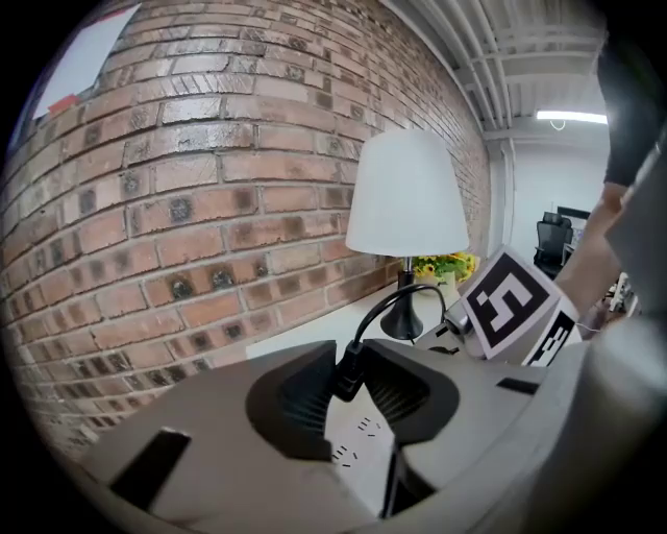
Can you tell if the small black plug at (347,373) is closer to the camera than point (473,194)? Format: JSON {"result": true}
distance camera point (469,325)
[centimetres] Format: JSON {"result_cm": 10.4}
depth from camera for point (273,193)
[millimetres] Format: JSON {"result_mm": 265}
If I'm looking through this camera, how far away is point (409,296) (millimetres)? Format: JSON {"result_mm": 302}
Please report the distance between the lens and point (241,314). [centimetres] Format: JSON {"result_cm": 26.8}
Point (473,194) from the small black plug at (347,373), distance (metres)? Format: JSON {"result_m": 1.822}
